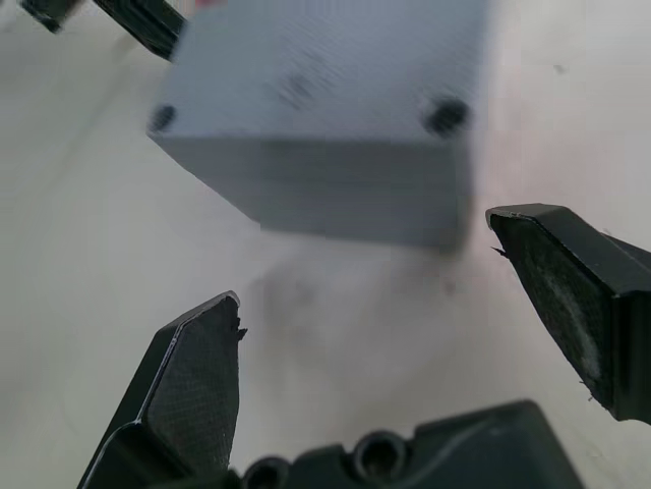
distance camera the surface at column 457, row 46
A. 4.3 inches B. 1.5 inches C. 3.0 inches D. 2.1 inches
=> C. 3.0 inches
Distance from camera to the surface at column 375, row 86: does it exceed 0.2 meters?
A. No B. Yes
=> A. No
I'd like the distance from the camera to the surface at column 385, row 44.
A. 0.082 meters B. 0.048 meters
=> A. 0.082 meters
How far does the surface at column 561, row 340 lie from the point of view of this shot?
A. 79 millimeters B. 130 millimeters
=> A. 79 millimeters
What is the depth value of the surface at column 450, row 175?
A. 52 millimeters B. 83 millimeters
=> B. 83 millimeters
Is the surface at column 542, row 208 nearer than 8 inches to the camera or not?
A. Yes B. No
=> A. Yes
